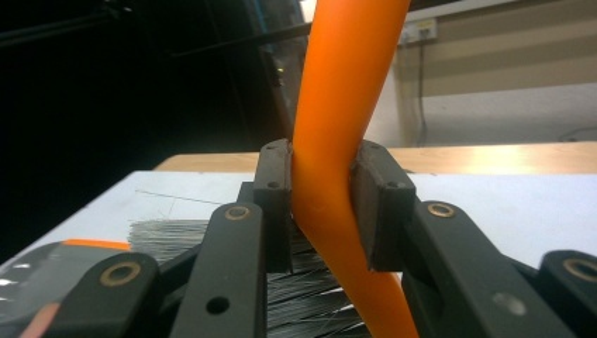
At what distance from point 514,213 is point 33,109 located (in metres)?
1.339

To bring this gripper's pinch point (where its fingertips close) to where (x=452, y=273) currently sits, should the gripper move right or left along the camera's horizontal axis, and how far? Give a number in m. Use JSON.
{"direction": "right", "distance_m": 0.019}

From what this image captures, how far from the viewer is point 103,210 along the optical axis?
54.7 centimetres

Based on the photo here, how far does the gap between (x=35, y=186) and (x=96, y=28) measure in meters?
0.653

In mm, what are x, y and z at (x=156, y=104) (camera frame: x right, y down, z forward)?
(-673, -312, 1460)

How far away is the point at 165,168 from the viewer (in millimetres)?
678

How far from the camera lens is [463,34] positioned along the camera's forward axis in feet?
4.125

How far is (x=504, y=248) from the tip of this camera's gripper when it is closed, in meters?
0.245

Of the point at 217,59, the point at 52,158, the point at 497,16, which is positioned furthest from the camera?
the point at 217,59

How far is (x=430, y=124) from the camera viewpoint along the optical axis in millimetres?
1546

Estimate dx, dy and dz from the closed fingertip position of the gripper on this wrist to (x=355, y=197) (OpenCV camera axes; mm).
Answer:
(9, 1, -16)

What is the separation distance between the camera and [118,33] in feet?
4.246

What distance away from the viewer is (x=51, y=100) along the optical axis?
106.7 cm

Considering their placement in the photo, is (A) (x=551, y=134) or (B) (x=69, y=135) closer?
(B) (x=69, y=135)

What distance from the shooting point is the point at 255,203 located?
0.077m

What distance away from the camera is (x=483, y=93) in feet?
4.440

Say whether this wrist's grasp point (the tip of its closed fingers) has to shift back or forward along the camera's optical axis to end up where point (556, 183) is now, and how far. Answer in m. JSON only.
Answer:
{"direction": "forward", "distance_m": 0.206}

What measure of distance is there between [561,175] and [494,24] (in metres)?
1.149

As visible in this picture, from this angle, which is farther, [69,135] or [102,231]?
[69,135]

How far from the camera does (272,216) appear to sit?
0.078m

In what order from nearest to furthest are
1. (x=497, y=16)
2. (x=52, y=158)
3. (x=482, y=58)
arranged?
1. (x=52, y=158)
2. (x=497, y=16)
3. (x=482, y=58)

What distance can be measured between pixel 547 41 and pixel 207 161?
1319 mm

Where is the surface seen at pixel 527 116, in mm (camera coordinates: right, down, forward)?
(1007, -235, 1326)

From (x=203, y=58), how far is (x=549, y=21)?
1410 millimetres

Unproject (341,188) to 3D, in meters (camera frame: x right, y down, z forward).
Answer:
(0.014, 0.006, 0.096)

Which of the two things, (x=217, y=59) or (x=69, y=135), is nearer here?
(x=69, y=135)

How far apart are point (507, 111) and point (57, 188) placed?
1.844 m
